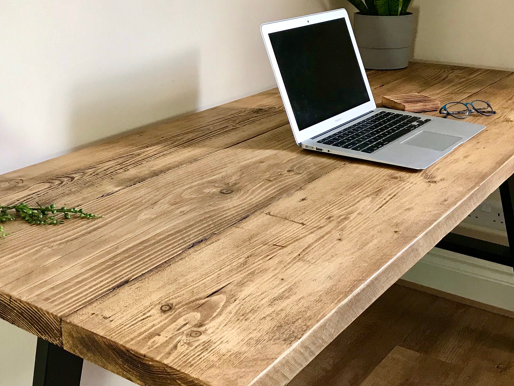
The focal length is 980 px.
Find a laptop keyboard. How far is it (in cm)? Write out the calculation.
Position in the image: (374, 131)
Edges: (319, 142), (426, 119)
Apparent size = sqrt((426 - 319)^2 + (142 - 119)^2) = 109 px
Physical size: about 17.6 cm
Distance = focal length * physical size / apparent size = 980 * 17.6 / 109 = 158.2 cm
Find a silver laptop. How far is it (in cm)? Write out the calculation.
Position in the image: (348, 97)
Edges: (261, 31), (433, 162)
Apparent size = sqrt((433 - 261)^2 + (162 - 31)^2) = 216 px
Physical size: about 35.2 cm
Distance = focal length * physical size / apparent size = 980 * 35.2 / 216 = 159.7 cm
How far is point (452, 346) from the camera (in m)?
2.11
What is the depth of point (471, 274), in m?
2.26
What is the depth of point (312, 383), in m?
2.02
